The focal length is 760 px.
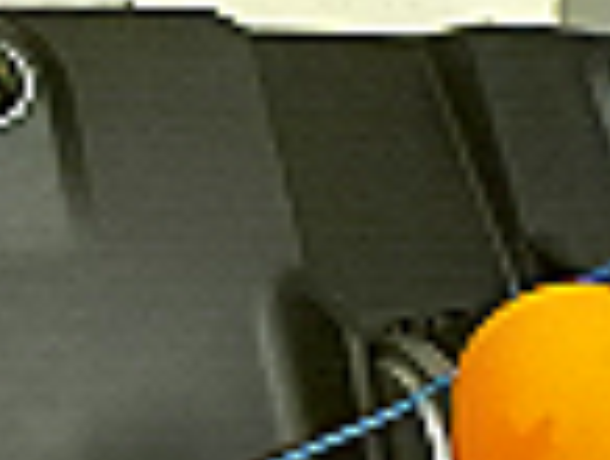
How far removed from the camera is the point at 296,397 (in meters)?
0.441

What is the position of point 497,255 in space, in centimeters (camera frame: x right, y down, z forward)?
(15.1, 2.0, 58.8)

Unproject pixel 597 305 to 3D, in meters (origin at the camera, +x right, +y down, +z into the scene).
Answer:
(0.071, 0.018, 0.178)

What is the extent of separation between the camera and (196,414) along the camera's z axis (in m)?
0.426

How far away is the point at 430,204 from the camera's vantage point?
1.915 ft

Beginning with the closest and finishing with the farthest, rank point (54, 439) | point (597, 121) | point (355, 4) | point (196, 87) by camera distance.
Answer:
point (54, 439) → point (196, 87) → point (597, 121) → point (355, 4)

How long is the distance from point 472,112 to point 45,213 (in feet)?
1.109

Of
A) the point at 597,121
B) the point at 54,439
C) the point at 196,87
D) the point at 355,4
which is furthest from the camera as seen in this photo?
the point at 355,4

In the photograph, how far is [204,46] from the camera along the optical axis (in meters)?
0.509

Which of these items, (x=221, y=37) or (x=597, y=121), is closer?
(x=221, y=37)

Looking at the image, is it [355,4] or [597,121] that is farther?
[355,4]

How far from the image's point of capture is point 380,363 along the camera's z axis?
41.6cm

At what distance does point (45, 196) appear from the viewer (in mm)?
442

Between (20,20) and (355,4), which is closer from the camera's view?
(20,20)

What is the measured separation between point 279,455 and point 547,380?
298 millimetres

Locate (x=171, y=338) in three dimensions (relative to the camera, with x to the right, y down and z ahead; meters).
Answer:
(-0.076, 0.063, 0.438)

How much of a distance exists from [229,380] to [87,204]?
13.0 cm

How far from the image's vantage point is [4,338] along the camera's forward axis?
16.15 inches

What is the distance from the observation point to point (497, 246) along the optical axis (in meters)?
0.588

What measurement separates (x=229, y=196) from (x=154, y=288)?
0.251ft

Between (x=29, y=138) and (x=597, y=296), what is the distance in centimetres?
35.5

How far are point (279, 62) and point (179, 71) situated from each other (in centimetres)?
10.4

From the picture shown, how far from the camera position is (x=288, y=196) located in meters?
0.494
